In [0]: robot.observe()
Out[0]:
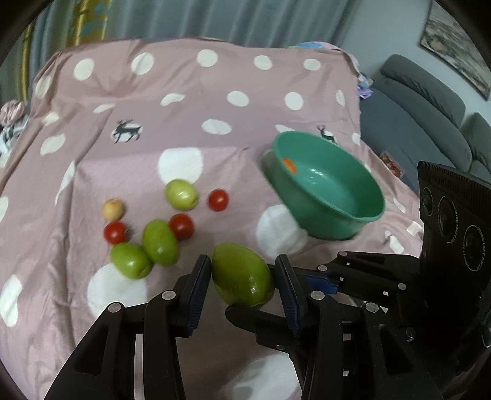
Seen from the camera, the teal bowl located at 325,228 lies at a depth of 22 cm.
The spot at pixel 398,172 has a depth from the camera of 52 cm.
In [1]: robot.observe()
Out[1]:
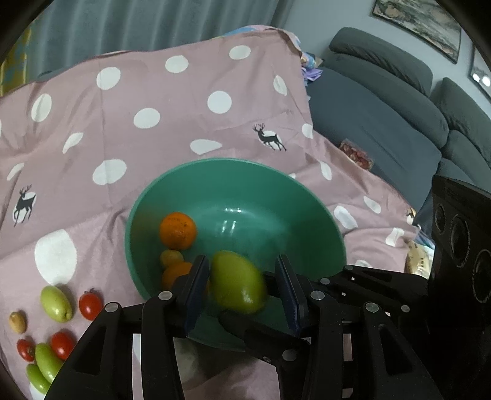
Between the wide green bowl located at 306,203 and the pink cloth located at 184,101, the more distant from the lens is the pink cloth.
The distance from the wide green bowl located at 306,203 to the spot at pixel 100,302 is 26 cm.
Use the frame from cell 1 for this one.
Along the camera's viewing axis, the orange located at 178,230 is 19 cm out.
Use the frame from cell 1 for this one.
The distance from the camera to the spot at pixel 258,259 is 23 cm.
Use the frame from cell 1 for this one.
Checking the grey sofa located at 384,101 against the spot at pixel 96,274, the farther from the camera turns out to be the grey sofa located at 384,101.
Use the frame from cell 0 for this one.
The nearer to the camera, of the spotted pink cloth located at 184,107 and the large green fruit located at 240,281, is the large green fruit.
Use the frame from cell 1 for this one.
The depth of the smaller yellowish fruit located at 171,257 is 18 cm.
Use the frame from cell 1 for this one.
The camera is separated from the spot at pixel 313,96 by 58 cm.
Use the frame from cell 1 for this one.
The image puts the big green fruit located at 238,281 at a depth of 11 cm.
